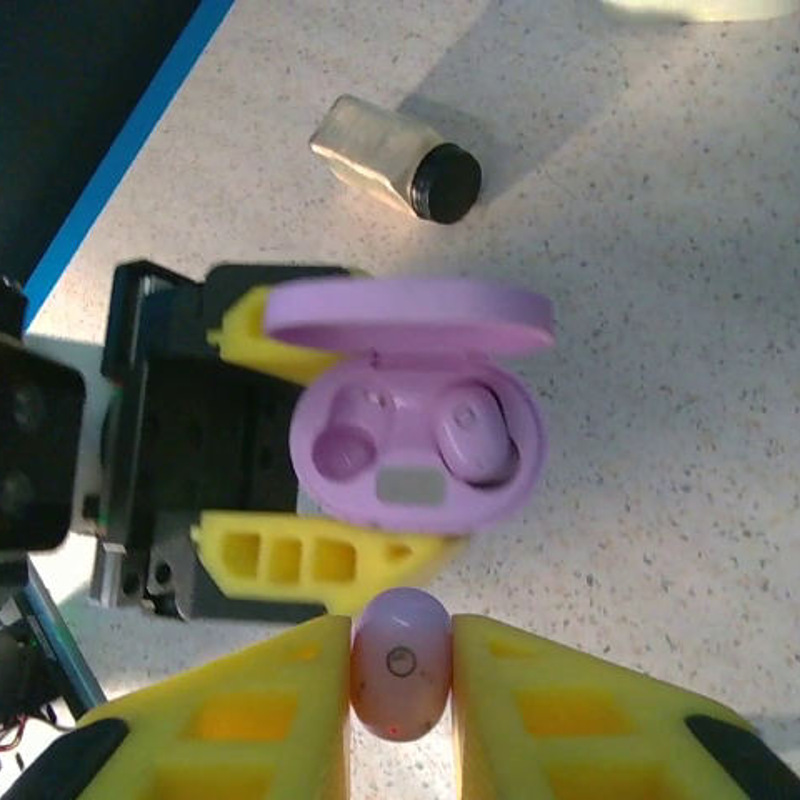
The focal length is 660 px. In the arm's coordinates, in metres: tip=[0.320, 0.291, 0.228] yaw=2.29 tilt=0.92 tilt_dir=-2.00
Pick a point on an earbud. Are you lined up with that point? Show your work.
Earbud: pixel (399, 662)
Where the gripper would land, going straight down: (402, 649)
Error right in the picture: about 0.002 m
Error up in the picture: about -0.003 m
Picture right, in the arm's axes = (cos(yaw), sin(yaw)) = (cos(2.29), sin(2.29)) = (-0.659, 0.752)
Picture up, in the arm's axes = (-sin(yaw), cos(yaw)) = (-0.752, -0.659)
Move = error right * picture right + error up * picture up = 0.002 * (-0.659, 0.752) + (-0.003) * (-0.752, -0.659) = (0.001, 0.003) m
New position = tip + move = (0.320, 0.291) + (0.001, 0.003) = (0.321, 0.294) m
Length of the move = sqrt(0.001^2 + 0.003^2) = 0.003 m
Lined up (within 0.02 m)? 0.003 < 0.02, so yes
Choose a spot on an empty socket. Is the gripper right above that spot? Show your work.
Empty socket: pixel (344, 447)
Where the gripper would land, going straight down: (402, 649)
Error right in the picture: about -0.035 m
Error up in the picture: about 0.045 m
Picture right, in the arm's axes = (cos(yaw), sin(yaw)) = (cos(2.29), sin(2.29)) = (-0.659, 0.752)
Picture up, in the arm's axes = (-sin(yaw), cos(yaw)) = (-0.752, -0.659)
Move = error right * picture right + error up * picture up = -0.035 * (-0.659, 0.752) + 0.045 * (-0.752, -0.659) = (-0.011, -0.056) m
New position = tip + move = (0.320, 0.291) + (-0.011, -0.056) = (0.309, 0.235) m
Length of the move = sqrt((-0.011)^2 + (-0.056)^2) = 0.057 m
Lined up (within 0.02 m)? 0.057 >= 0.02, so no
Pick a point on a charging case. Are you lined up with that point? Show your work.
Charging case: pixel (415, 442)
Where the gripper would land, going straight down: (402, 649)
Error right in the picture: about -0.016 m
Error up in the picture: about 0.044 m
Picture right, in the arm's axes = (cos(yaw), sin(yaw)) = (cos(2.29), sin(2.29)) = (-0.659, 0.752)
Picture up, in the arm's axes = (-sin(yaw), cos(yaw)) = (-0.752, -0.659)
Move = error right * picture right + error up * picture up = -0.016 * (-0.659, 0.752) + 0.044 * (-0.752, -0.659) = (-0.023, -0.041) m
New position = tip + move = (0.320, 0.291) + (-0.023, -0.041) = (0.297, 0.250) m
Length of the move = sqrt((-0.023)^2 + (-0.041)^2) = 0.047 m
Lined up (within 0.02 m)? 0.047 >= 0.02, so no
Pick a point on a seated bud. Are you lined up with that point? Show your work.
Seated bud: pixel (470, 437)
Where the gripper would land, going straight down: (402, 649)
Error right in the picture: about -0.003 m
Error up in the picture: about 0.042 m
Picture right, in the arm's axes = (cos(yaw), sin(yaw)) = (cos(2.29), sin(2.29)) = (-0.659, 0.752)
Picture up, in the arm's axes = (-sin(yaw), cos(yaw)) = (-0.752, -0.659)
Move = error right * picture right + error up * picture up = -0.003 * (-0.659, 0.752) + 0.042 * (-0.752, -0.659) = (-0.030, -0.030) m
New position = tip + move = (0.320, 0.291) + (-0.030, -0.030) = (0.290, 0.261) m
Length of the move = sqrt((-0.030)^2 + (-0.030)^2) = 0.042 m
Lined up (within 0.02 m)? 0.042 >= 0.02, so no
